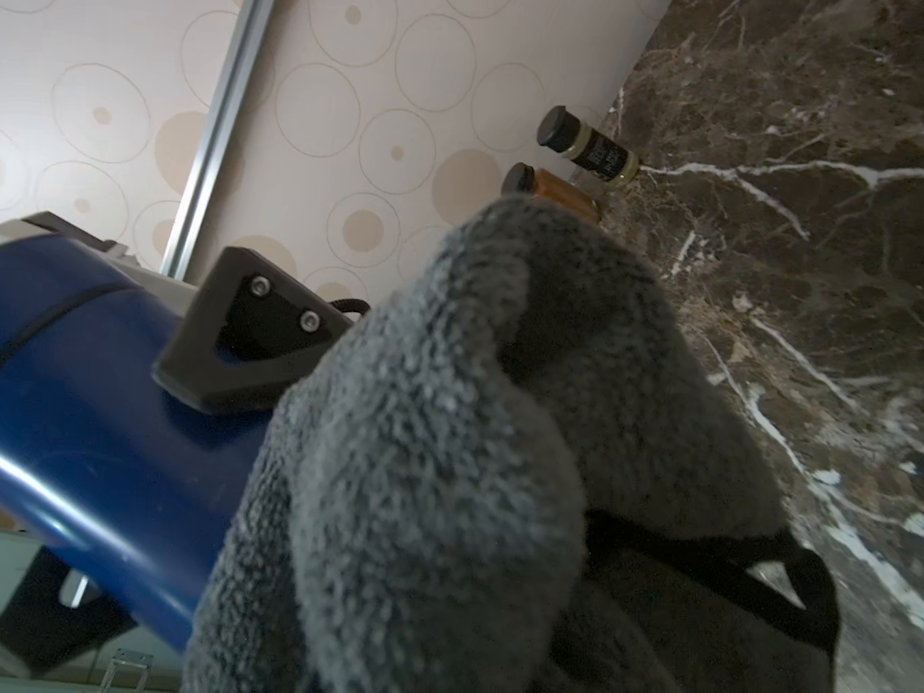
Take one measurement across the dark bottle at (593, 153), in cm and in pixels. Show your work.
True size ≈ 11.3 cm
Edge pixels: (542, 119), (631, 178)
Size in pixels = √((631 - 542)² + (178 - 119)²) = 107 px
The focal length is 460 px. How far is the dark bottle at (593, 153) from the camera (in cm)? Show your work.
Depth = focal length × true size / size in pixels = 460 × 11.3 / 107 = 48.6 cm
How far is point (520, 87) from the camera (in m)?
0.598
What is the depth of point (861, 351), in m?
0.267
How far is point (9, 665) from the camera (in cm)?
10.6
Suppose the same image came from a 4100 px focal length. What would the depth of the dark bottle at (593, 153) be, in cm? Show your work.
Depth = focal length × true size / size in pixels = 4100 × 11.3 / 107 = 433.0 cm
